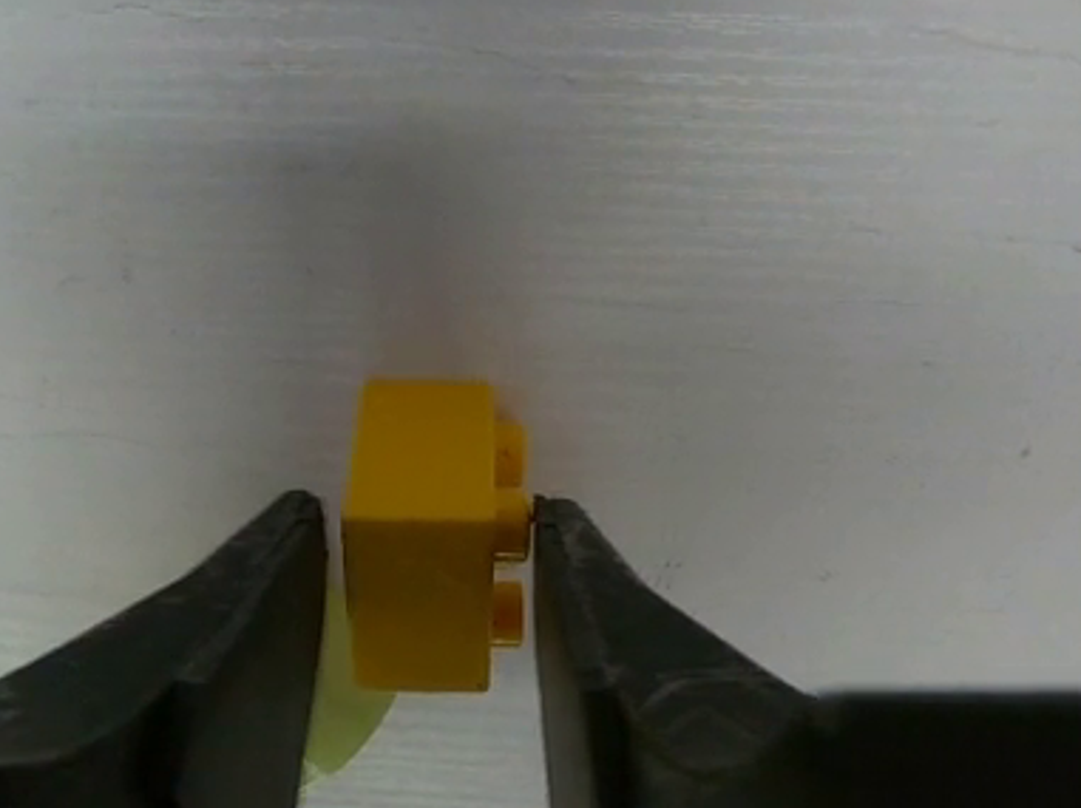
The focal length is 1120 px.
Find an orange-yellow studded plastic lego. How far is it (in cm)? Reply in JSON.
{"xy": [435, 506], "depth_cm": 13.8}
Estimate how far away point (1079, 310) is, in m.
0.155
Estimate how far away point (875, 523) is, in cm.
17.6
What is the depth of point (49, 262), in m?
0.153
